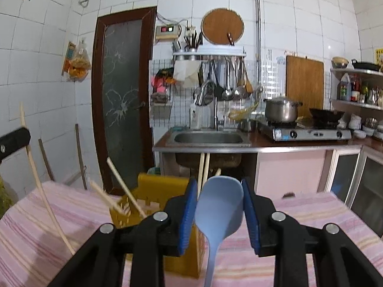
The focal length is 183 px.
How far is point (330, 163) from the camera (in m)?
1.13
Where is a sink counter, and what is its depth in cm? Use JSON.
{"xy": [211, 138], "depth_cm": 123.1}
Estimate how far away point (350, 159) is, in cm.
113.6
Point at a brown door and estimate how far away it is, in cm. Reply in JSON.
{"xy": [123, 94], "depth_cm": 149.2}
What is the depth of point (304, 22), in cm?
142.7
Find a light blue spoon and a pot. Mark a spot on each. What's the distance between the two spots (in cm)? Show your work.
Light blue spoon: at (219, 213), depth ≈ 10.0 cm
Pot: at (282, 111), depth ≈ 118.6 cm
Gap across the image ≈ 48.4 cm
Depth gap = 118.6 - 10.0 = 108.6 cm
Straight-line distance = sqrt(gap across the image^2 + depth gap^2) = sqrt(48.4^2 + 108.6^2) = 118.9 cm
